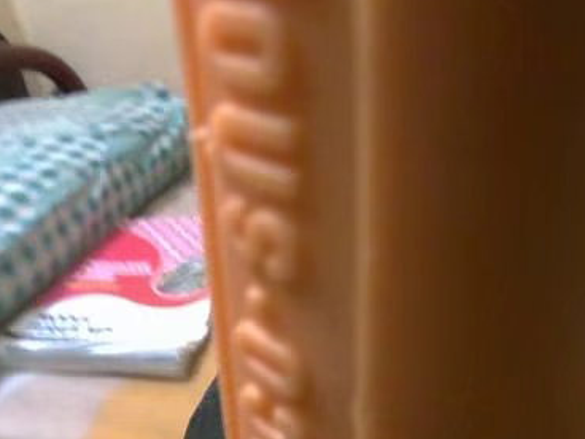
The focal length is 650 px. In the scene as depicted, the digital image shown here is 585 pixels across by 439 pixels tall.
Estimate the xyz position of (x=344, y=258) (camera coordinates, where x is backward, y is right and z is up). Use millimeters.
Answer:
(-53, 4, -3)

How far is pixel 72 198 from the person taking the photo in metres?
0.69

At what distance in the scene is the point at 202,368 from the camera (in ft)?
1.67

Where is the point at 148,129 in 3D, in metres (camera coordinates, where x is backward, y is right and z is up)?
(-0.852, -0.187, 0.116)

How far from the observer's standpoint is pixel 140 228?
2.475ft

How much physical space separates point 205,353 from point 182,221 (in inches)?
10.15

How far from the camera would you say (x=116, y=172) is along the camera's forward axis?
76.5 centimetres

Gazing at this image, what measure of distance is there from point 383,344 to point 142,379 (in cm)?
48.6

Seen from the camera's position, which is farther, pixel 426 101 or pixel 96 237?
pixel 96 237

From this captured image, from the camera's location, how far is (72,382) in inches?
20.43

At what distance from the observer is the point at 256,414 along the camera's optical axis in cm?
6.6

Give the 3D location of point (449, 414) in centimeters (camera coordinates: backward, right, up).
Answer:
(-5.5, 1.3, -1.7)

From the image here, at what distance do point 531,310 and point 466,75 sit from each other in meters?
0.02

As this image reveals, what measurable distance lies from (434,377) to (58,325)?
575 millimetres

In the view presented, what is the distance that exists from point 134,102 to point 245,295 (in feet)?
2.90

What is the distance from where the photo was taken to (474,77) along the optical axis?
0.04 m

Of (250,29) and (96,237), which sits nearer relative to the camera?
(250,29)

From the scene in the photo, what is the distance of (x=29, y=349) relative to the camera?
0.55 m

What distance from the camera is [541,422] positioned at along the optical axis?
0.06 meters

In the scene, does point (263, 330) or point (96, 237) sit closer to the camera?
point (263, 330)

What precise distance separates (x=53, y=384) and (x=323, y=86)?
0.53m
